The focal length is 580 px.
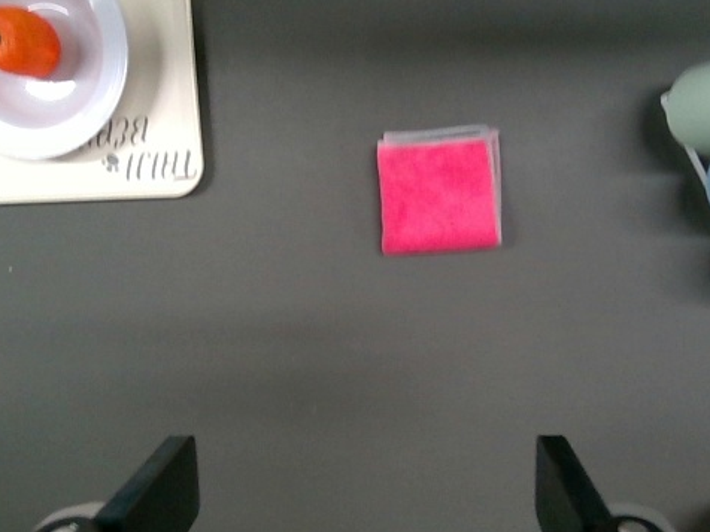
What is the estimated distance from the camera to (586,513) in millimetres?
112

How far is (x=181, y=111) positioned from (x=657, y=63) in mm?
484

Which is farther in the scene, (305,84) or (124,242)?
(124,242)

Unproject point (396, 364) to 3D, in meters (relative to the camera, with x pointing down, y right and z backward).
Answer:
(0.106, 0.045, -0.624)

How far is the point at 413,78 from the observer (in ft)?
1.882

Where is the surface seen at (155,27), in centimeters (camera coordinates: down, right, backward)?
(-25.0, -20.8, -61.0)

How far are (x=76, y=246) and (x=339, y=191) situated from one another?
0.306 meters

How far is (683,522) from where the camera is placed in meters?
0.598

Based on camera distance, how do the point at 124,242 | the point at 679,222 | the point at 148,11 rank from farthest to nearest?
the point at 124,242
the point at 148,11
the point at 679,222

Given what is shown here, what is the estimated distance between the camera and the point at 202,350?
25.98 inches

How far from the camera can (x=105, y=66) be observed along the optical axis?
2.018 feet

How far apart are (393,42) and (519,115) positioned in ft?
0.481

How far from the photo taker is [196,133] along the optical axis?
619mm

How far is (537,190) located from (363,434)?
324 millimetres

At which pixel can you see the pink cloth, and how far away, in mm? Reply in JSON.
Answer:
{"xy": [440, 192], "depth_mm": 566}

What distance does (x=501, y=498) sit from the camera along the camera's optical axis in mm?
628

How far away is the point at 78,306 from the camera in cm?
67.7

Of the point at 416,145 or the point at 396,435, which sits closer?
the point at 416,145
